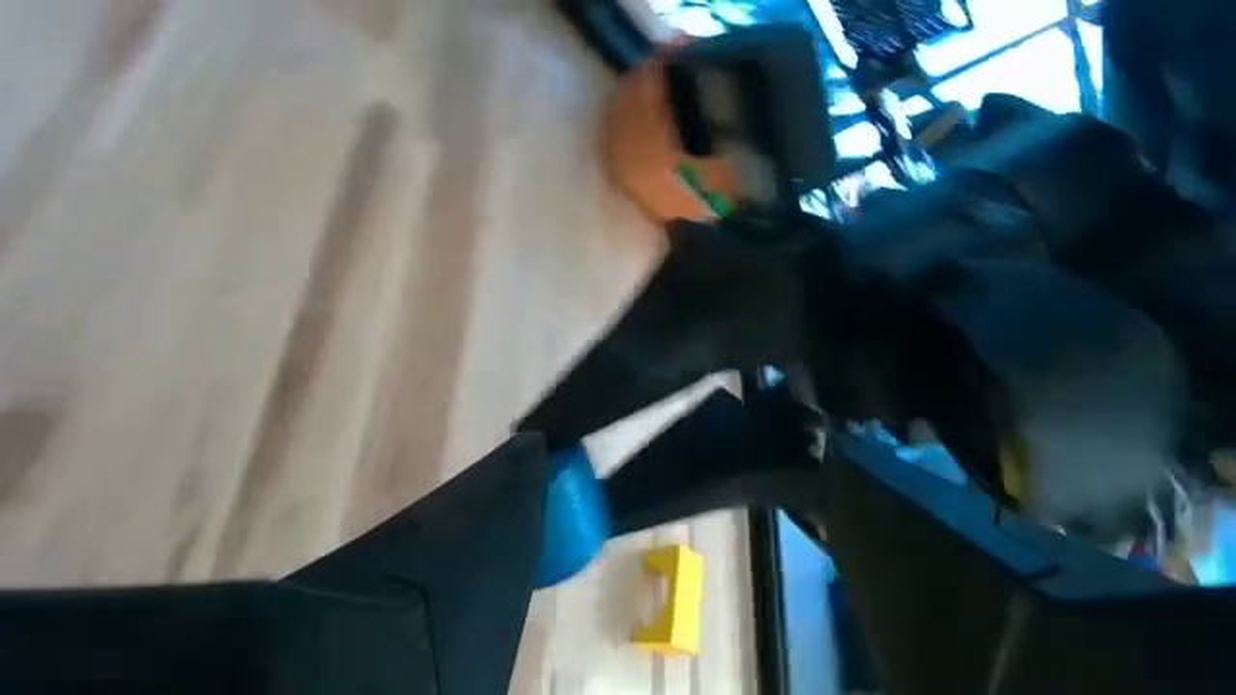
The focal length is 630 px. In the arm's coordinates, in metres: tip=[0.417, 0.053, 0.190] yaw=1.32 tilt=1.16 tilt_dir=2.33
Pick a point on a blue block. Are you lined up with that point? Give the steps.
Blue block: at (574, 520)
Where the gripper would land if lowered vertically: (219, 582)
Gap right in the image ≈ 0.024 m
Gap up in the image ≈ 0.002 m
Image right, in the arm's axes = (cos(yaw), sin(yaw)) = (cos(1.32), sin(1.32)) = (0.248, 0.969)
Image up, in the arm's axes = (-sin(yaw), cos(yaw)) = (-0.969, 0.248)
Move = gap right × image right + gap up × image up = 0.024 × (0.248, 0.969) + 0.002 × (-0.969, 0.248) = (0.004, 0.024) m
Goal = tip + move = (0.417, 0.053) + (0.004, 0.024) = (0.421, 0.077) m
Distance to move = √(0.004² + 0.024²) = 0.024 m
Lined up (within 0.02 m)? 0.024 ≥ 0.02, so no
